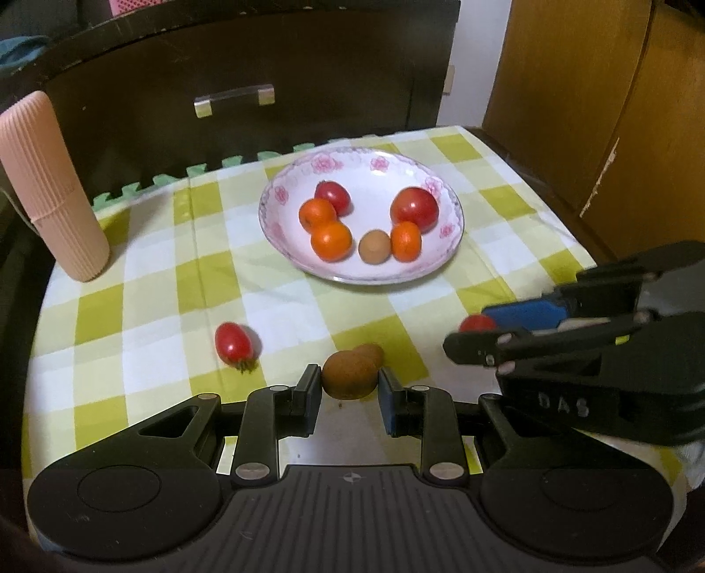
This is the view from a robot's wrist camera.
Operator: Between pixel 491,459 and pixel 218,389, what's closest to the camera?
A: pixel 491,459 B: pixel 218,389
Robot: A
Operator: is the camera less than 0.2 m away from pixel 90,191
A: No B: Yes
Robot: A
Operator: How far is pixel 303,112 from where the picture was taken?
A: 0.356 m B: 0.213 m C: 0.128 m
Robot: A
Operator: How far away from the viewer does pixel 358,242 sit?
A: 0.293 m B: 0.093 m C: 0.053 m D: 0.165 m
Robot: A
Operator: Range to pixel 243,423?
A: 0.082 m B: 0.143 m C: 0.252 m D: 0.047 m
Robot: A
Operator: Tell me the distance between the camera and pixel 139,330.
A: 0.231 m B: 0.118 m
Robot: A
Operator: How much distance lies between pixel 491,459 and pixel 303,112, point to point?
A: 0.402 m B: 0.198 m C: 0.817 m D: 1.660 m
Robot: A
